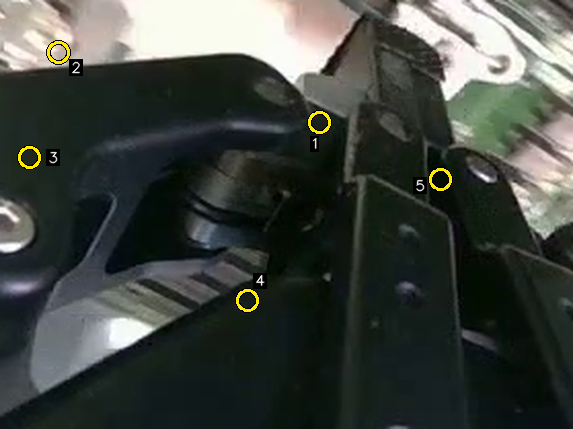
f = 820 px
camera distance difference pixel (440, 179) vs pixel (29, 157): 1.6 inches
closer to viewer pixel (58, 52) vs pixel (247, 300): pixel (247, 300)
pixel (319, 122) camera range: 4.8 inches
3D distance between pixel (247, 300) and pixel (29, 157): 1.0 inches
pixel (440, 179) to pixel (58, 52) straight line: 3.6 inches
